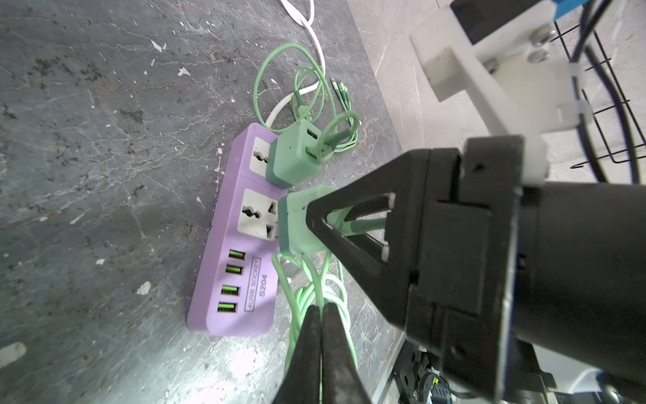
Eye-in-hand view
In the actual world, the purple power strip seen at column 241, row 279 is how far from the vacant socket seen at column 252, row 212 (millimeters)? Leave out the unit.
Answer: 49
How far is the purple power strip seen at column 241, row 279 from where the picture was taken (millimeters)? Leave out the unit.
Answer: 156
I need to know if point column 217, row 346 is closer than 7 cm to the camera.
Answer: No
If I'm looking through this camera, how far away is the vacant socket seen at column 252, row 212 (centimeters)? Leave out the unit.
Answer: 18.3
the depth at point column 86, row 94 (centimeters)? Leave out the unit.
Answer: 14.8
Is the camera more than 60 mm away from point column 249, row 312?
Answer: Yes
